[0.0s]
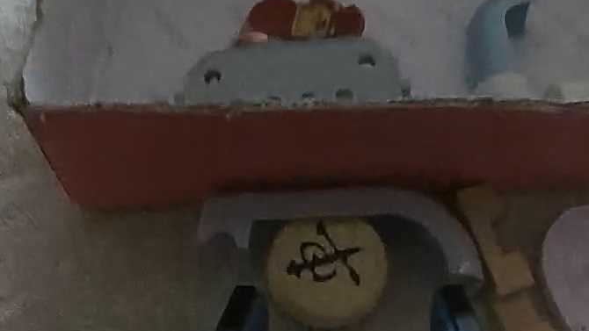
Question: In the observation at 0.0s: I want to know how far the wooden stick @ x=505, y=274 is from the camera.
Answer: Roughly 5.5 in

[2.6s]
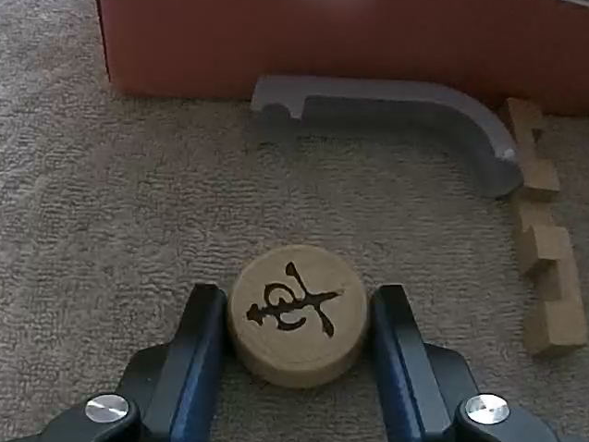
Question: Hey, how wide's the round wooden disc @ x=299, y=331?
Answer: Roughly 1.1 in

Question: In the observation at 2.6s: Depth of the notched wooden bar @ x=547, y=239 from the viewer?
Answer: Roughly 5.4 in

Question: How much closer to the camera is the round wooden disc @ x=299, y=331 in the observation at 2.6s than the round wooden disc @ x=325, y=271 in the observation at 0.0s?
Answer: 0.8 in

